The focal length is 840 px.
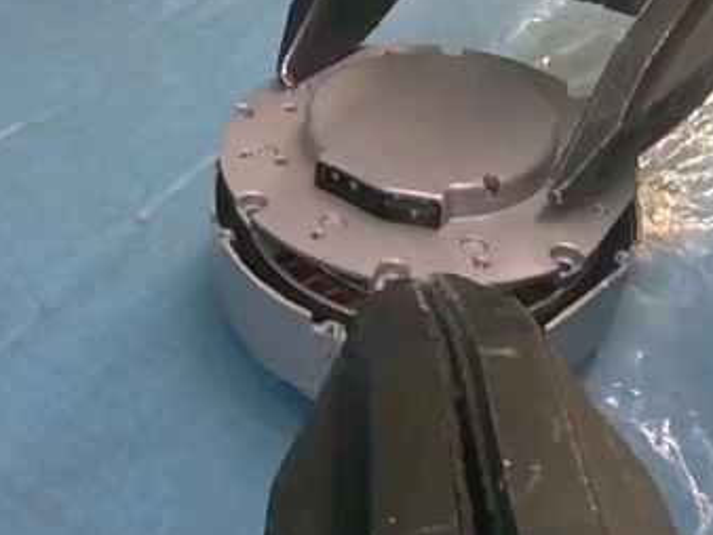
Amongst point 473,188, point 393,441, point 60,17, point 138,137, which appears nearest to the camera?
point 393,441

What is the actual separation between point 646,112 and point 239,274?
8.7 centimetres

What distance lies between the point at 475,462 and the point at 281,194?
0.12 meters

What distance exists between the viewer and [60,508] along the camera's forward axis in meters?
0.16

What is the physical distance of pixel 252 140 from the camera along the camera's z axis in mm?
186

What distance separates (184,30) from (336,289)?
180 millimetres

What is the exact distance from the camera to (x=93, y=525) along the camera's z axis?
0.525ft

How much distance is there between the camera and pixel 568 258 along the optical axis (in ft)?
0.53

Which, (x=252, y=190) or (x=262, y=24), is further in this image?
(x=262, y=24)

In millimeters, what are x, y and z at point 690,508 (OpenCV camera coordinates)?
(67, 49, 169)

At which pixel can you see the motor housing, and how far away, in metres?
[290,327], 0.164 metres

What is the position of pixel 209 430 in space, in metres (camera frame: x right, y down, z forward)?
(-0.031, 0.035, 0.177)

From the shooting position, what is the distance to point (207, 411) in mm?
180

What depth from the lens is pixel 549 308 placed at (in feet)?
0.52

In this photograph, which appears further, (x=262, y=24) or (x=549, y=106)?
(x=262, y=24)

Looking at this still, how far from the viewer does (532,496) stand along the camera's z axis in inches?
2.46

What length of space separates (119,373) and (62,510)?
0.113 ft

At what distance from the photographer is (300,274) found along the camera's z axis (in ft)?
0.54
